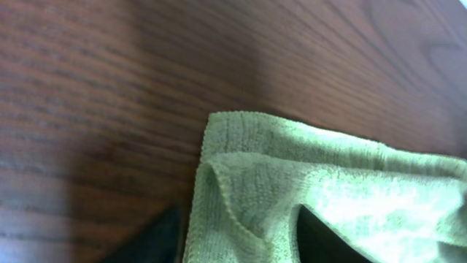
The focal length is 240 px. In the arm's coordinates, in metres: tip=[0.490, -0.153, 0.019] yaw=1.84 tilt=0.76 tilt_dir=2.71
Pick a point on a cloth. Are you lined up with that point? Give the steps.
Cloth: at (381, 192)
Spot straight below the gripper: (225, 212)
Offset right in the image ≈ 0.111 m
Offset up in the image ≈ 0.001 m
Image right, in the arm's axes = (cos(yaw), sin(yaw)) = (cos(1.84), sin(1.84)) = (-0.266, 0.964)
Image up, in the arm's axes = (-sin(yaw), cos(yaw)) = (-0.964, -0.266)
Move = offset right × image right + offset up × image up = 0.111 × (-0.266, 0.964) + 0.001 × (-0.964, -0.266) = (-0.030, 0.107) m
Goal = tip + move = (0.490, -0.153) + (-0.030, 0.107) = (0.460, -0.046) m
Length of the move = √((-0.030)² + 0.107²) = 0.111 m
Lined up (within 0.02 m)? 0.111 ≥ 0.02, so no
